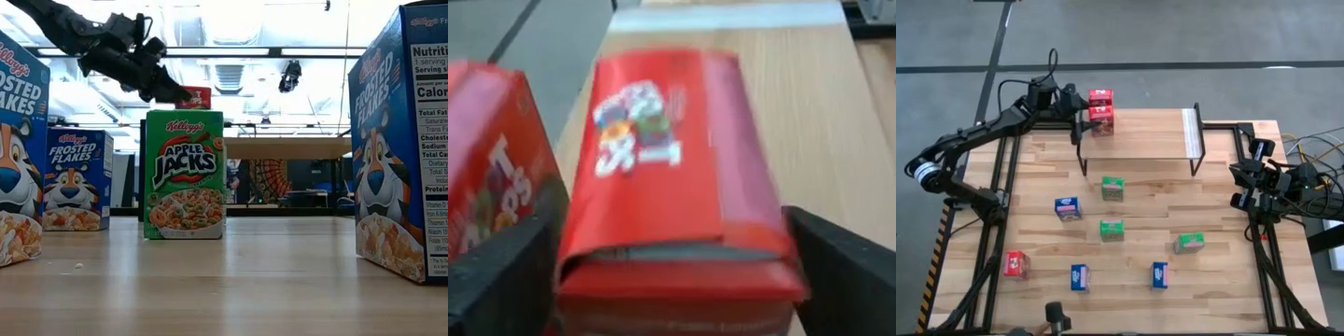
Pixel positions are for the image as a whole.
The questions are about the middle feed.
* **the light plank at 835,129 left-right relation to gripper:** Right
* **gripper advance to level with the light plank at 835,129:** 0.158 meters
